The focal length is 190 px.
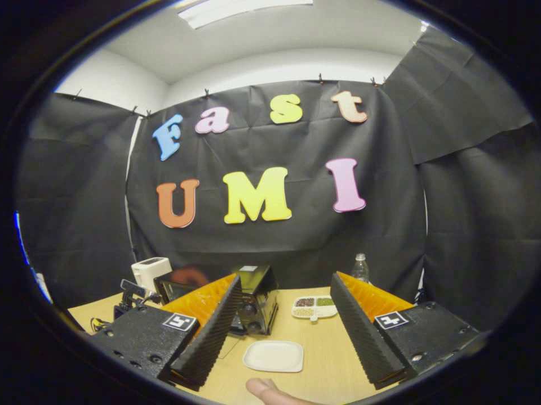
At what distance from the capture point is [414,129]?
2.179 ft

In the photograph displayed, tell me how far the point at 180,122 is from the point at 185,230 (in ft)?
2.747

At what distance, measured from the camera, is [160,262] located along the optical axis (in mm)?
744

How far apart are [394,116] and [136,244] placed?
2004mm

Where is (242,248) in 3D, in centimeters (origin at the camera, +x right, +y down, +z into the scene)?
(-14.7, 26.7, 88.0)

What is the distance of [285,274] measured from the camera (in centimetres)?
81.9

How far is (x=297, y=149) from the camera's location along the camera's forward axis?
0.930 m

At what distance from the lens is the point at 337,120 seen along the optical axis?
89.2cm

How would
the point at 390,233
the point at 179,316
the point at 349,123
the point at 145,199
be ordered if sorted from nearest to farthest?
1. the point at 179,316
2. the point at 390,233
3. the point at 349,123
4. the point at 145,199

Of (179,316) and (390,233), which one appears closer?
(179,316)

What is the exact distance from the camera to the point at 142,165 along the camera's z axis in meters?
1.030

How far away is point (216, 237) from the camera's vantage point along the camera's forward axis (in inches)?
35.92

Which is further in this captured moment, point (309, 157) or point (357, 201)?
point (309, 157)

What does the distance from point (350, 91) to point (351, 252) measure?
116.4 centimetres

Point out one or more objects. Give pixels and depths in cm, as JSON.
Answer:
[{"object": "oven", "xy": [257, 301], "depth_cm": 37.3}, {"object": "small sectioned dish", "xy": [314, 307], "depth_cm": 51.5}]

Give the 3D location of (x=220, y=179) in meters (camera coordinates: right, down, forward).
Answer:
(-0.276, -0.146, 0.961)

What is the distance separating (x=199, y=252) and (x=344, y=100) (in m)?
1.362

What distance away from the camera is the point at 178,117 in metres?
1.036
